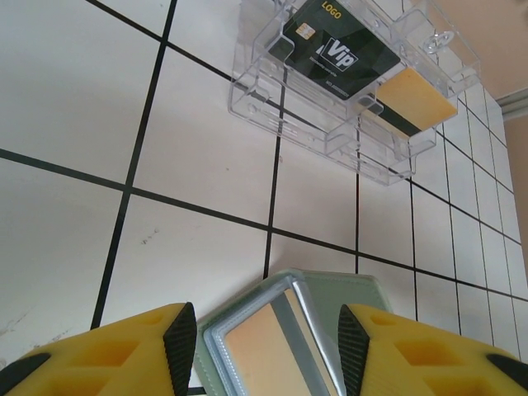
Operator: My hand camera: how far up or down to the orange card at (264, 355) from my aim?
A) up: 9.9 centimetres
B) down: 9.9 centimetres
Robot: B
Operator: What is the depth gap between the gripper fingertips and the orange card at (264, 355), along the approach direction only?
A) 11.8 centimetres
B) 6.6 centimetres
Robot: B
